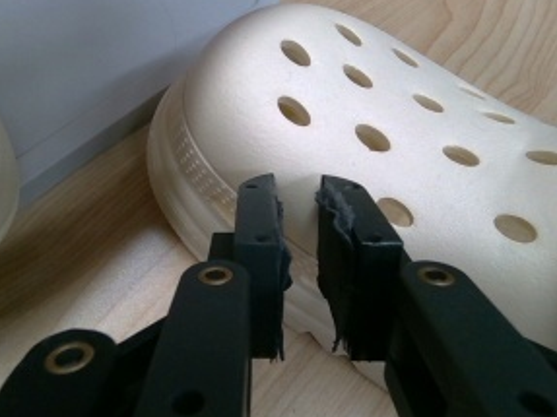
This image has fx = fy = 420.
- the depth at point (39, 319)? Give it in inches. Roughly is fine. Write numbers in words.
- Five inches.
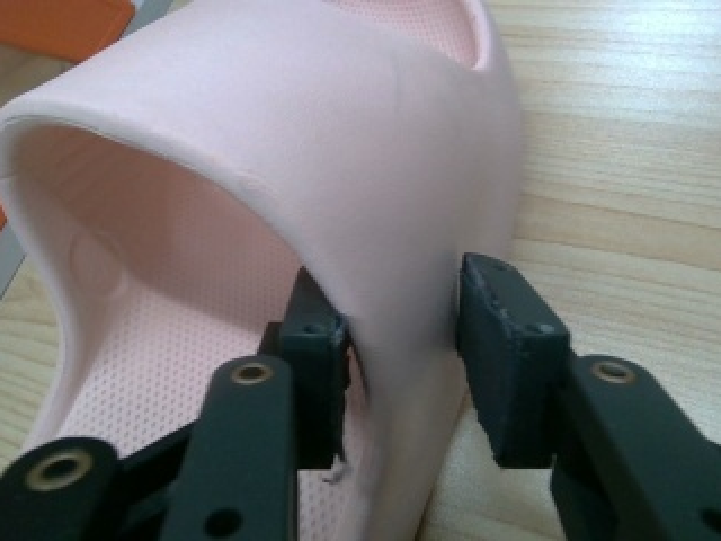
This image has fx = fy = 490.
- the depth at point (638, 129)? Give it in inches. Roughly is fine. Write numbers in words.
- Six inches.
